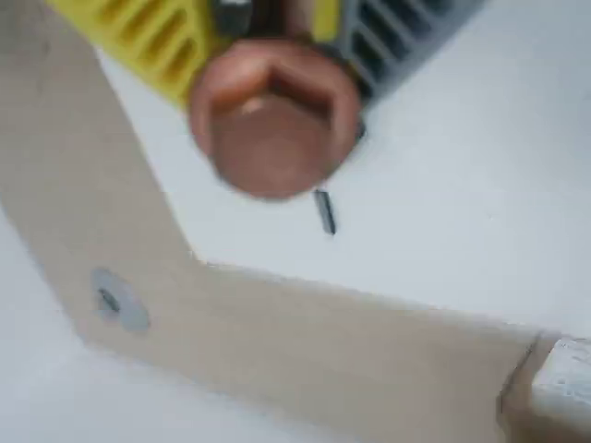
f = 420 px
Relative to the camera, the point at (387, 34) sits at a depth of 79 mm.
